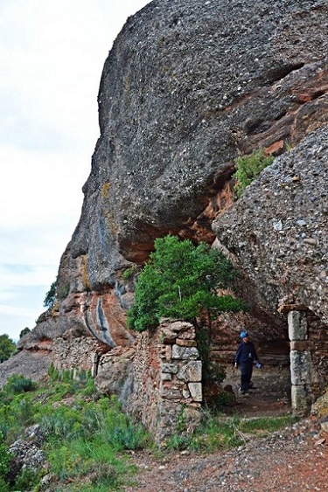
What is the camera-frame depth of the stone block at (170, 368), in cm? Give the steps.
Edge pixels: (161, 367), (177, 368)
Real size across the view: about 27.4 cm
Apparent size = sqrt((177 - 161)^2 + (368 - 367)^2) = 16 px
Focal length: about 450 px
Depth = focal length * real size / apparent size = 450 * 27.4 / 16 = 770.6 cm
